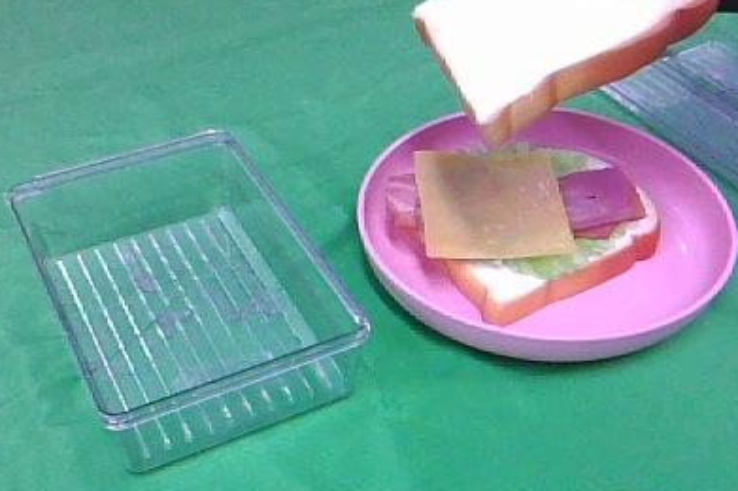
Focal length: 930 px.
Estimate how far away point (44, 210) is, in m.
0.533
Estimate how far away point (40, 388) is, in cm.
48.2
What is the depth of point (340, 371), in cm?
45.9
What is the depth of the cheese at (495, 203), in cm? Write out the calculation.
Real span ≈ 8.0 cm
Endpoints: (421, 203), (563, 203)
Span in the image = 563 − 421 = 142 px
Distance = focal length × real span ÷ span in the image = 930 × 8.0 ÷ 142 = 52.4 cm
